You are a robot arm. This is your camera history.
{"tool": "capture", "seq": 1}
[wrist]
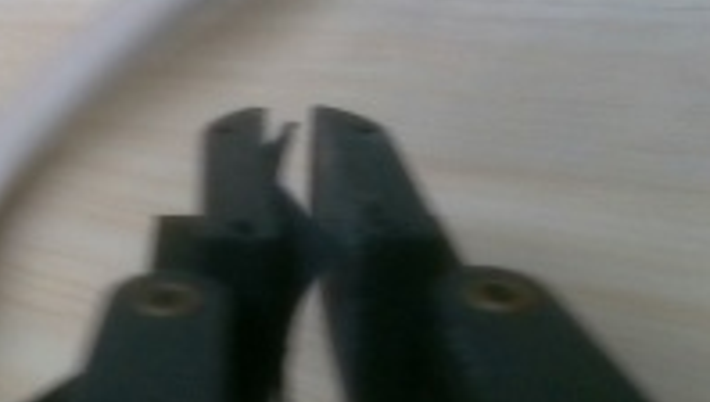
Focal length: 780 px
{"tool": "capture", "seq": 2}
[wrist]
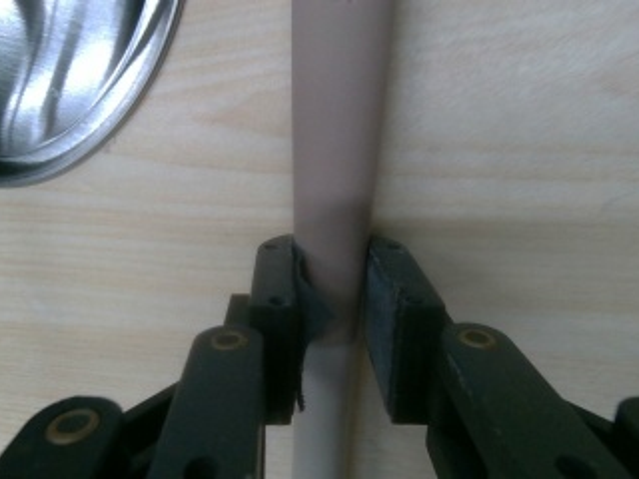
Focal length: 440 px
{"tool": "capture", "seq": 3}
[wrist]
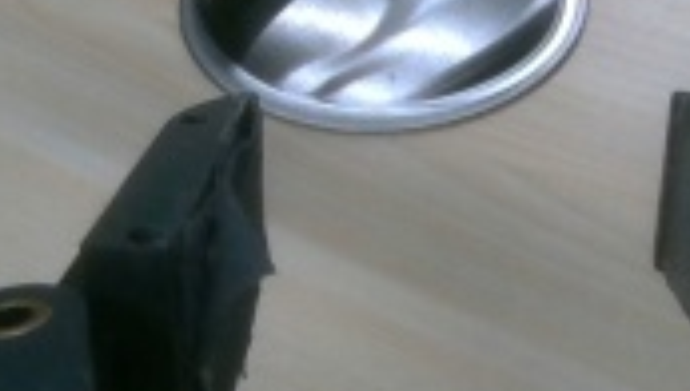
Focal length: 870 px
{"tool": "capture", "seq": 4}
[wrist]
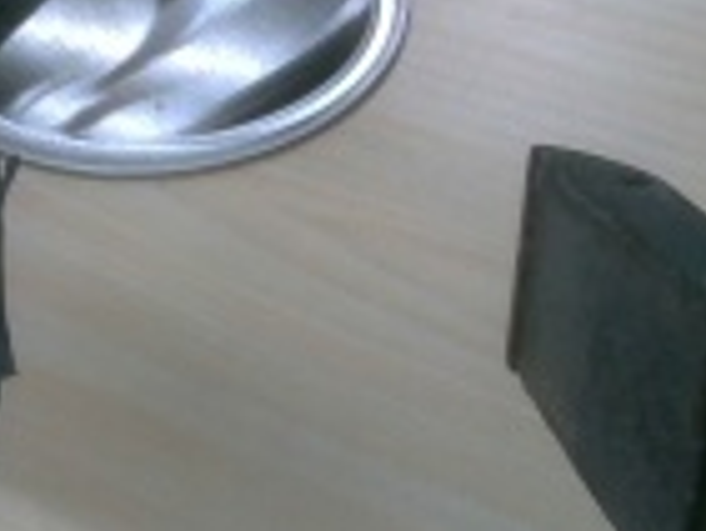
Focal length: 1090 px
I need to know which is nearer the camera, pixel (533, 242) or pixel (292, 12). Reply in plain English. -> Pixel (533, 242) and pixel (292, 12) differ in depth, and the closer of them is pixel (533, 242).
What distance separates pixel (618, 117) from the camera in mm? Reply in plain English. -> The camera is separated from pixel (618, 117) by 292 millimetres.
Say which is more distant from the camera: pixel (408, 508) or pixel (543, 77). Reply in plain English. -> Between pixel (408, 508) and pixel (543, 77), the one lying at greater depth is pixel (543, 77).
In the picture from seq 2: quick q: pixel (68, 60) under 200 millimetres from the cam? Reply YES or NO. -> YES
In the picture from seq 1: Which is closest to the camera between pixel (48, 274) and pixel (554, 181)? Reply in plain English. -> Checking pixel (48, 274) against pixel (554, 181), the one with less depth is pixel (554, 181).
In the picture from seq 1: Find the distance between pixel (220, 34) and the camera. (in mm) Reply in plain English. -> The range from the camera to pixel (220, 34) is 165 millimetres.
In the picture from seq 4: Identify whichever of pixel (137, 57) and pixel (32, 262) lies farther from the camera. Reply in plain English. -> Between pixel (137, 57) and pixel (32, 262), the more distant from the lens is pixel (137, 57).
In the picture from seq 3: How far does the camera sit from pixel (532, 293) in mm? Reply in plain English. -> The depth at pixel (532, 293) is 235 millimetres.
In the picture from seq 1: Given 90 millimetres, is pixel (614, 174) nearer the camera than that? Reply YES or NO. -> NO
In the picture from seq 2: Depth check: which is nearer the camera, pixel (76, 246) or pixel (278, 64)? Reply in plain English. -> Of pixel (278, 64) and pixel (76, 246), the one nearer the lens is pixel (278, 64).
